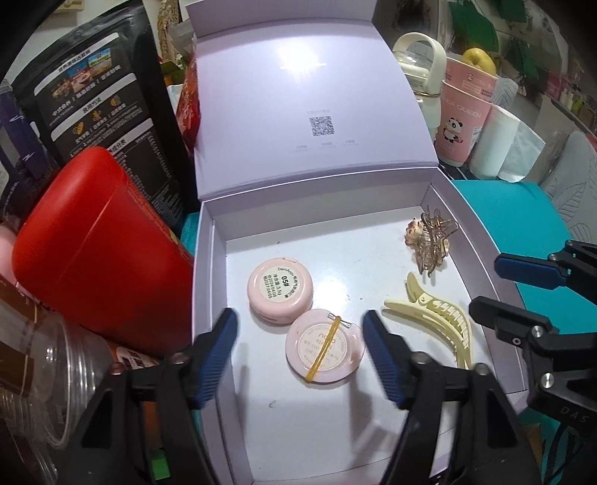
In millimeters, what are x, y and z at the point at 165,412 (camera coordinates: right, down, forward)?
(-39, 47, 46)

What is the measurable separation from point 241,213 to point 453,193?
0.634 ft

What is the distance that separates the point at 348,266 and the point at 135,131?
0.222 m

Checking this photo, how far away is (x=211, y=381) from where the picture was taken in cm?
7.4

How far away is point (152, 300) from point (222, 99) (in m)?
0.177

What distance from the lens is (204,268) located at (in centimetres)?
15.2

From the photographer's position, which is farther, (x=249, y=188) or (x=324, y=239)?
(x=324, y=239)

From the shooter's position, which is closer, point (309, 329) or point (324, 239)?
point (309, 329)

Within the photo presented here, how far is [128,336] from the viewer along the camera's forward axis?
0.111 metres

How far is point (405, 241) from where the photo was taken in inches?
7.89

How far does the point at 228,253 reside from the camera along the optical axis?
0.209 m

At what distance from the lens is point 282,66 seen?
16.8cm

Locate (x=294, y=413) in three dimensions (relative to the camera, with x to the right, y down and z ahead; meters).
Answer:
(-0.002, 0.113, 0.132)

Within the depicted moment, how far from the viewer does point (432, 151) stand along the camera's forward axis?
7.06 inches

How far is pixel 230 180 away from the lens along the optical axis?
172mm

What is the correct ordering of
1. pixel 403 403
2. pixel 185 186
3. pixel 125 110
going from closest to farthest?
pixel 403 403, pixel 125 110, pixel 185 186

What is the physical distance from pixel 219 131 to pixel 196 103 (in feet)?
0.119

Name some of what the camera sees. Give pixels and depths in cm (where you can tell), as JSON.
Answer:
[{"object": "black pouch", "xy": [112, 93]}, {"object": "red canister", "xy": [97, 246]}, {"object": "pink round jar", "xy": [280, 295], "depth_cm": 16.0}, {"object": "cream hair clip", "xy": [440, 321], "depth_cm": 14.3}, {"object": "open lilac box", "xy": [209, 284], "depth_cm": 15.5}]
